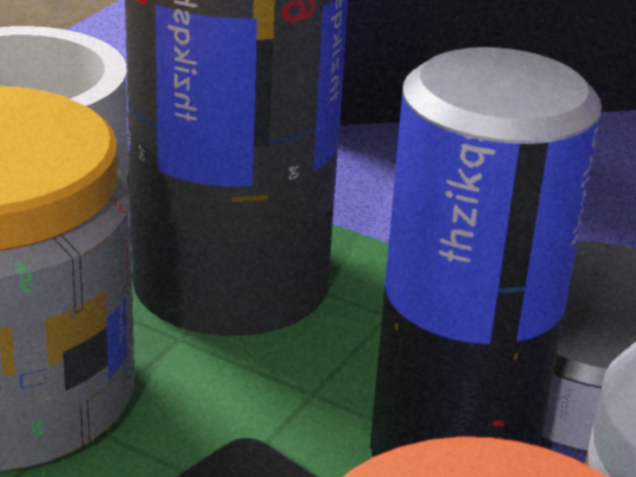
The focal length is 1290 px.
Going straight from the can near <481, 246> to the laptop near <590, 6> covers 28.2cm.
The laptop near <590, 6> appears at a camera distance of 59.0cm.
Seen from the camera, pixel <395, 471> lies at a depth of 24.1cm.
